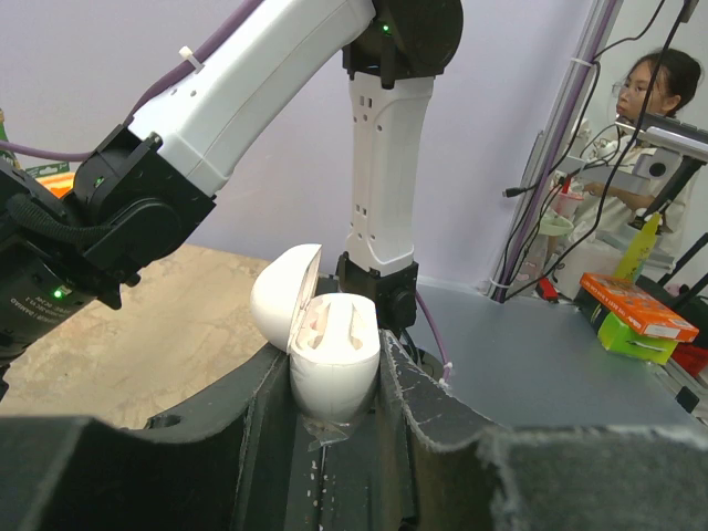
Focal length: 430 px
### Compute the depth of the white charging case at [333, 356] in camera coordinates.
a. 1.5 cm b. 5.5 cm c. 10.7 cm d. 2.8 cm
c

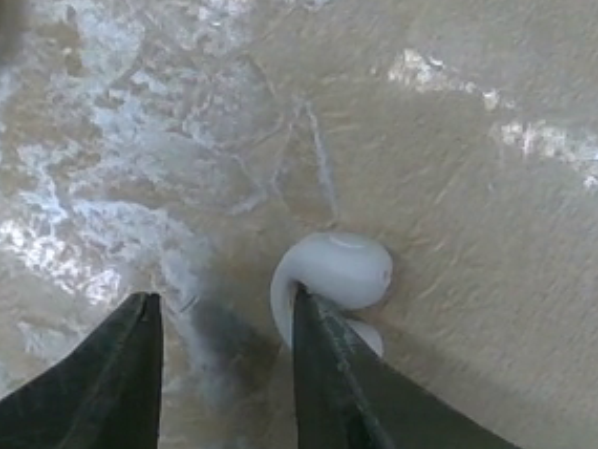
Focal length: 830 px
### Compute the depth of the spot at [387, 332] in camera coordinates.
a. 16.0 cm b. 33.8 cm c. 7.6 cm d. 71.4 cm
a

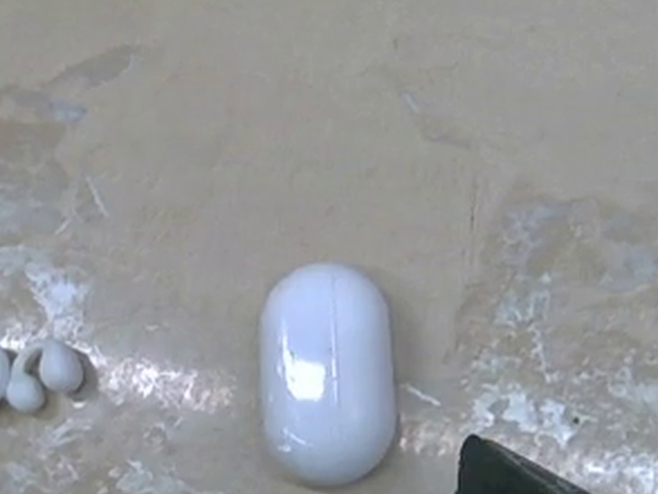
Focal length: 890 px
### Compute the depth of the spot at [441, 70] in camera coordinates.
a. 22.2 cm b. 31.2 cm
b

